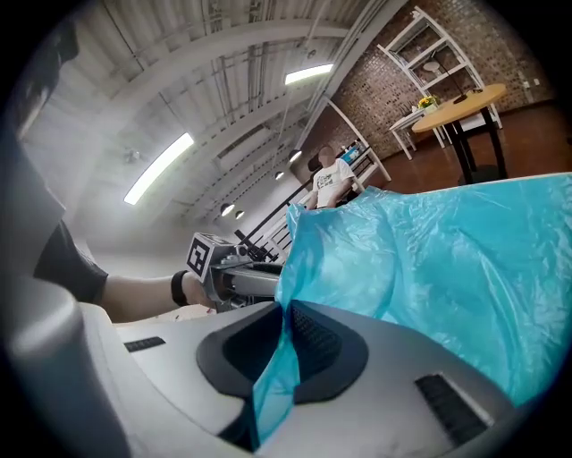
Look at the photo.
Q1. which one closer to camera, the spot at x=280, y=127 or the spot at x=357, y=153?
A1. The spot at x=357, y=153.

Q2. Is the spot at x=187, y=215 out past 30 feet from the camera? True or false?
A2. False.

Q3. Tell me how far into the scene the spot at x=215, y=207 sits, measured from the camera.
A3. 16.1 feet.

